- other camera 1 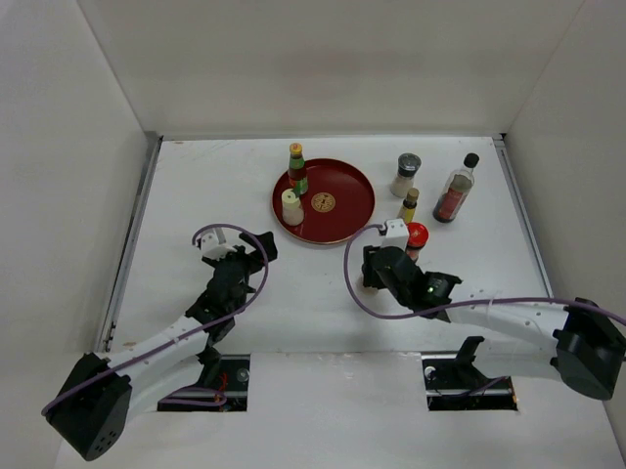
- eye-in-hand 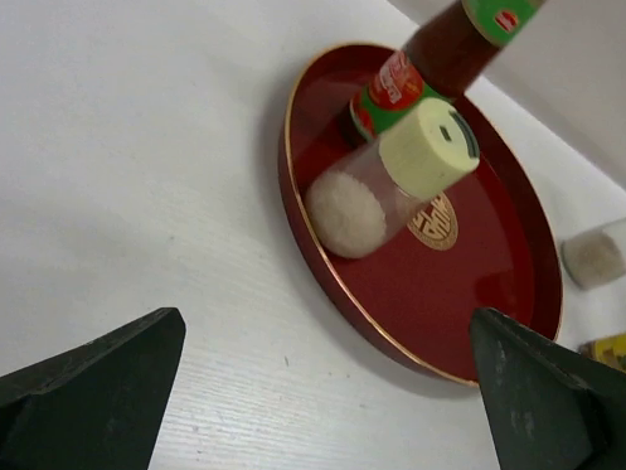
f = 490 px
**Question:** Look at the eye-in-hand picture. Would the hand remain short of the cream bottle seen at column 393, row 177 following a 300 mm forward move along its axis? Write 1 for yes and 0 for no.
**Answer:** 0

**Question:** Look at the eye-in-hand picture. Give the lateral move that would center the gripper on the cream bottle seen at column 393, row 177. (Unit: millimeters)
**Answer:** 35 mm right

